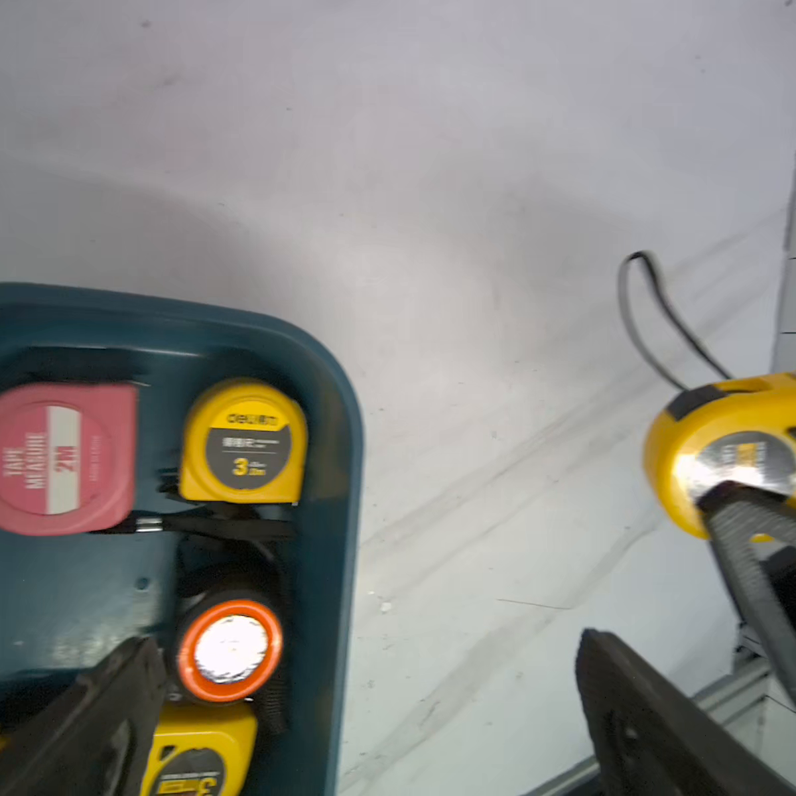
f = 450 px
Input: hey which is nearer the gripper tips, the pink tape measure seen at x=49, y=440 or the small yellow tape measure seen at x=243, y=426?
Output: the small yellow tape measure
